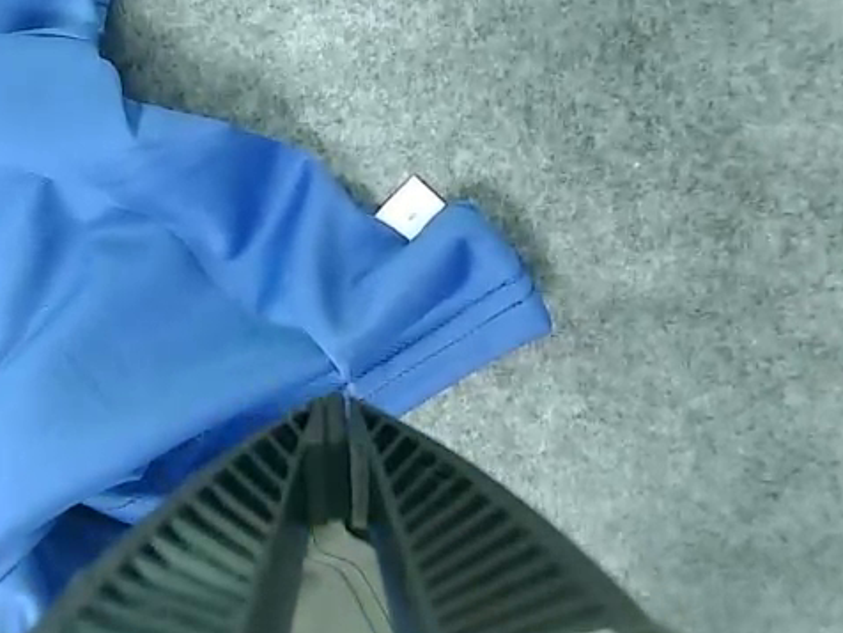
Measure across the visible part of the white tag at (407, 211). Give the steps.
Actual span ≈ 1.6 cm
Endpoints: (393, 229), (429, 187)
Span in pixels = √((429 − 393)² + (229 − 187)²) = 55 px
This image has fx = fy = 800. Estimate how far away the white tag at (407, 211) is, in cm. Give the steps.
Depth = focal length × actual span ÷ span in pixels = 800 × 1.6 ÷ 55 = 23.3 cm
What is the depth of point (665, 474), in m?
0.241
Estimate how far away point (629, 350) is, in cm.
23.6
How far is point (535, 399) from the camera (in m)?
0.239
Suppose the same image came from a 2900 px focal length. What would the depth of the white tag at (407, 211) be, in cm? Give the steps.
Depth = focal length × actual span ÷ span in pixels = 2900 × 1.6 ÷ 55 = 84.4 cm
